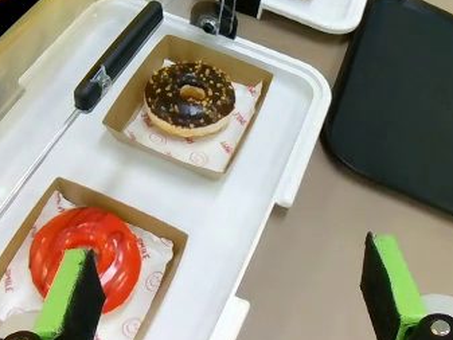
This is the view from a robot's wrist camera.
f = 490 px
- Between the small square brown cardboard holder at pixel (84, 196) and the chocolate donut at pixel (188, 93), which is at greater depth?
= chocolate donut
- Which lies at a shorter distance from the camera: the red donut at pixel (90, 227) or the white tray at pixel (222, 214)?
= red donut
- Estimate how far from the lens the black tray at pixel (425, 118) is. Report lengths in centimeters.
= 54.0
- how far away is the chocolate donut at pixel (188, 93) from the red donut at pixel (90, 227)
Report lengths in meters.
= 0.178
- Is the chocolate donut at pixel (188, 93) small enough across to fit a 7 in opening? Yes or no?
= yes
